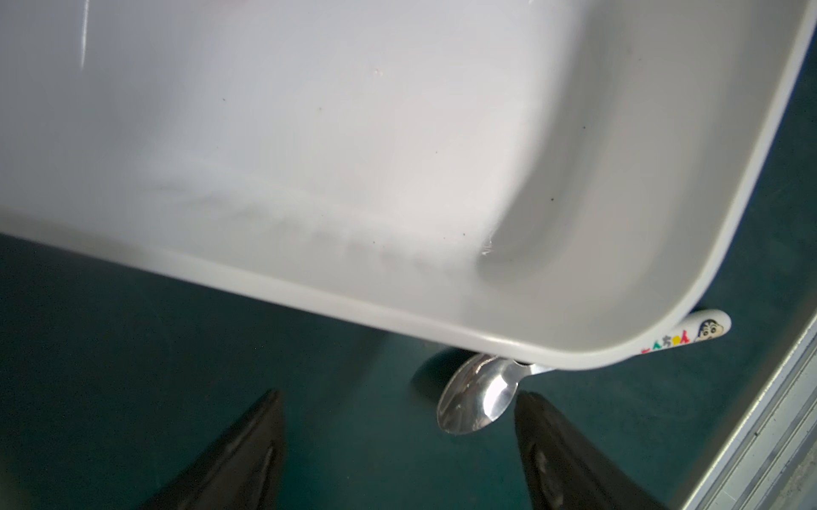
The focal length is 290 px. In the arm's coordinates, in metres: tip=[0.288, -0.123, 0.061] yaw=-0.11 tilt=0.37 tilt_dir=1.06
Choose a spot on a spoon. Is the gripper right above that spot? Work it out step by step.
Spoon: pixel (481, 388)
Spot straight below the gripper: (389, 340)
Offset right in the picture ≈ 0.042 m
Offset up in the picture ≈ -0.017 m
Picture right, in the arm's axes = (cos(yaw), sin(yaw)) = (cos(-0.11), sin(-0.11)) = (0.994, -0.110)
Picture up, in the arm's axes = (-sin(yaw), cos(yaw)) = (0.110, 0.994)
Move = offset right × picture right + offset up × picture up = 0.042 × (0.994, -0.110) + (-0.017) × (0.110, 0.994) = (0.040, -0.022) m
Target = tip + move = (0.288, -0.123) + (0.040, -0.022) = (0.328, -0.145) m
Distance to move = √(0.040² + (-0.022)²) = 0.046 m
Lined up (within 0.02 m)? 0.046 ≥ 0.02, so no
